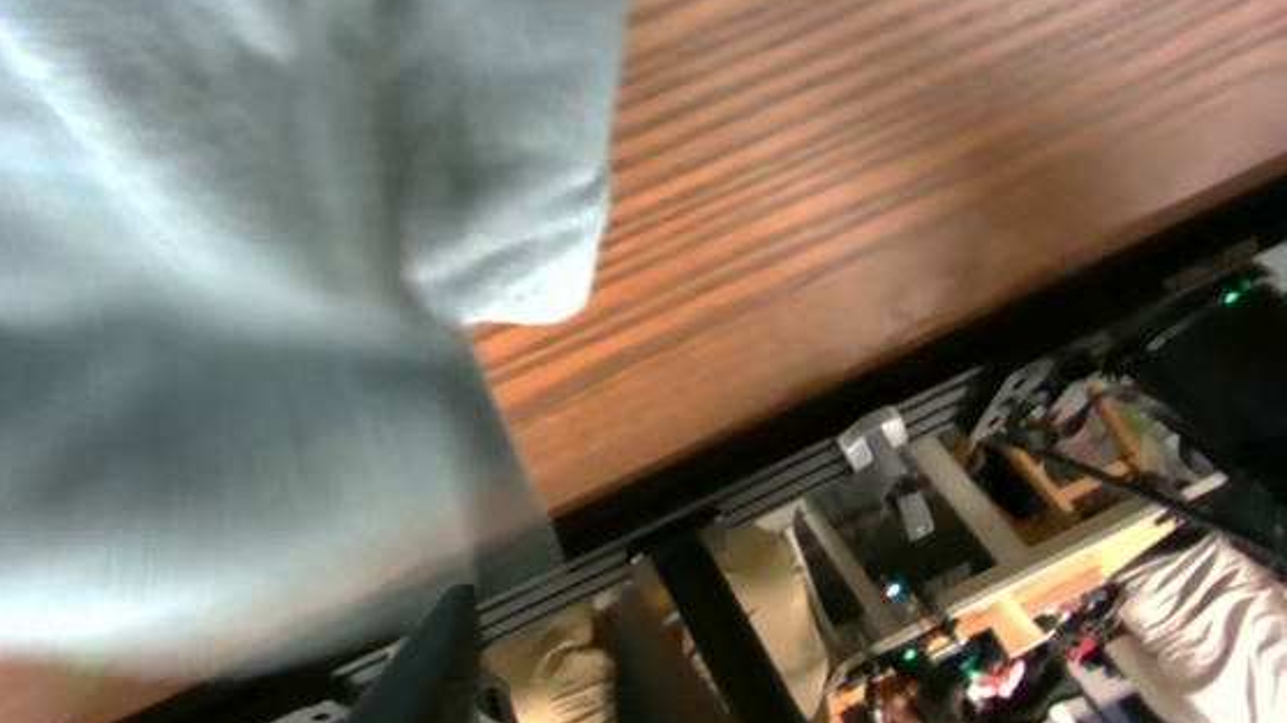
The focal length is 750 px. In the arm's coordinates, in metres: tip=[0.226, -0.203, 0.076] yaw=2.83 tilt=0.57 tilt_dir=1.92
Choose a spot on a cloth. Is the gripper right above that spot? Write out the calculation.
Cloth: at (206, 165)
Spot straight below the gripper: (382, 201)
Gap right in the picture ~ -0.028 m
Gap up in the picture ~ 0.016 m
Picture right, in the arm's axes = (cos(yaw), sin(yaw)) = (cos(2.83), sin(2.83)) = (-0.952, 0.307)
Picture up, in the arm's axes = (-sin(yaw), cos(yaw)) = (-0.307, -0.952)
Move = gap right * picture right + gap up * picture up = -0.028 * (-0.952, 0.307) + 0.016 * (-0.307, -0.952) = (0.022, -0.024) m
Goal = tip + move = (0.226, -0.203) + (0.022, -0.024) = (0.248, -0.227) m
Distance to move = sqrt(0.022**2 + (-0.024)**2) = 0.033 m
Lined up (within 0.02 m)? 0.033 >= 0.02, so no
